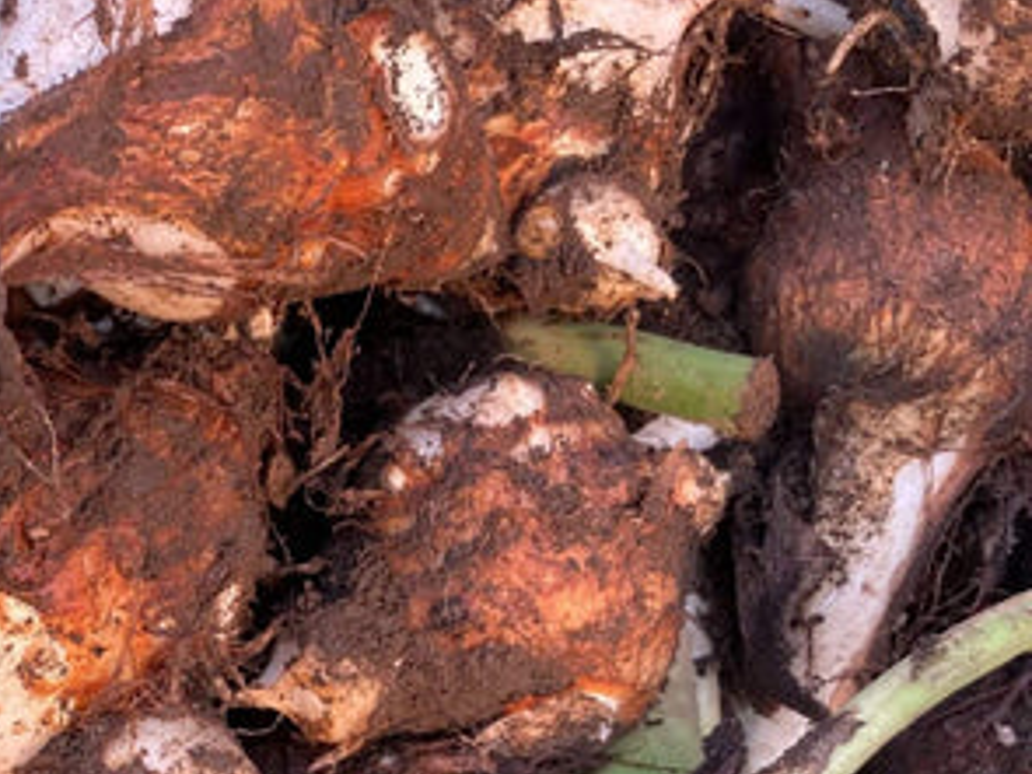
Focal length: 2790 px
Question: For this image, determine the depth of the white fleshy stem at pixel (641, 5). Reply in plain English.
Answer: Measured from the camera, the white fleshy stem at pixel (641, 5) is 29.4 cm away.

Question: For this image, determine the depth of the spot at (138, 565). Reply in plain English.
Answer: Measured from the camera, the spot at (138, 565) is 28.2 cm away.

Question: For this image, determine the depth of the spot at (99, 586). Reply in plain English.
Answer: Measured from the camera, the spot at (99, 586) is 27.9 cm away.

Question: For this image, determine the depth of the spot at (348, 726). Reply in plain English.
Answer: Measured from the camera, the spot at (348, 726) is 29.5 cm away.

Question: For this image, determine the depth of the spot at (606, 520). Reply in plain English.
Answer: Measured from the camera, the spot at (606, 520) is 29.5 cm away.

